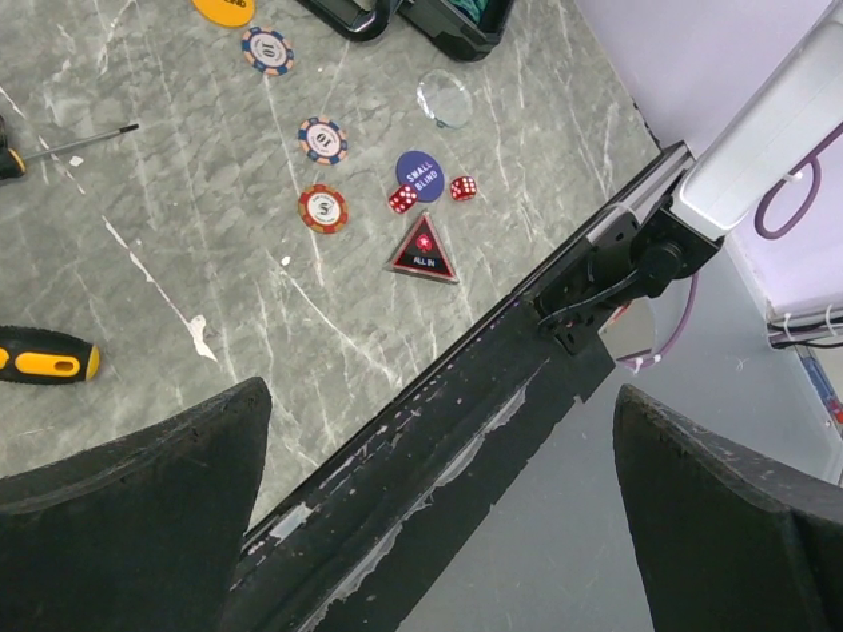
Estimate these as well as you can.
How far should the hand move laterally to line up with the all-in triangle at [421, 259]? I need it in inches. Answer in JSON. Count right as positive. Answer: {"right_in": -1.3}
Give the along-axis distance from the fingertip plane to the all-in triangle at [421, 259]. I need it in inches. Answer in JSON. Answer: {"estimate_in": 10.6}
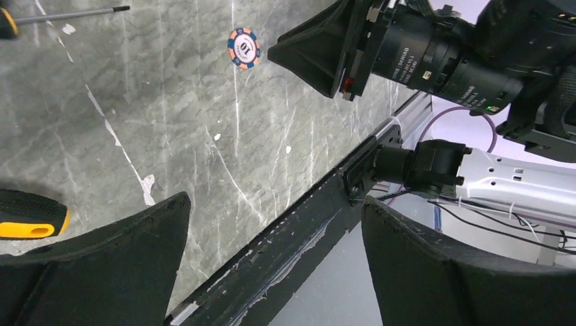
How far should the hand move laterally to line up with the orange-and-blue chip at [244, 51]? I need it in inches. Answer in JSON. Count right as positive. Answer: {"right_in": -1.6}
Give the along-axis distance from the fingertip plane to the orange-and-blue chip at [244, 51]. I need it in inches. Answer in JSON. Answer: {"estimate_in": 8.1}
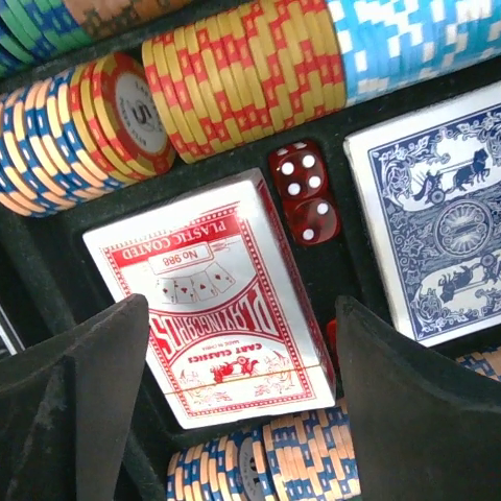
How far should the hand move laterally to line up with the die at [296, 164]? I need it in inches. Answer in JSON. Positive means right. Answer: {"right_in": 0.8}
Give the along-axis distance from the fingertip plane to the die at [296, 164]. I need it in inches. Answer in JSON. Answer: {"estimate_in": 1.7}
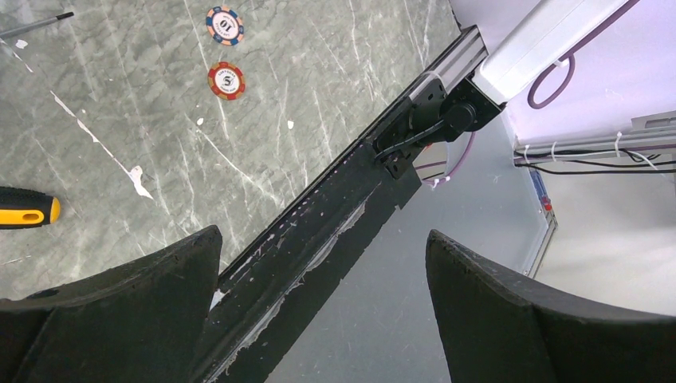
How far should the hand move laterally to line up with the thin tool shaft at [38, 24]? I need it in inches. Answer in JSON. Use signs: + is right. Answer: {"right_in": -9.2}
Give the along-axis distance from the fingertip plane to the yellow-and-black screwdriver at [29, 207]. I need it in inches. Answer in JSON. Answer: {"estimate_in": 2.6}
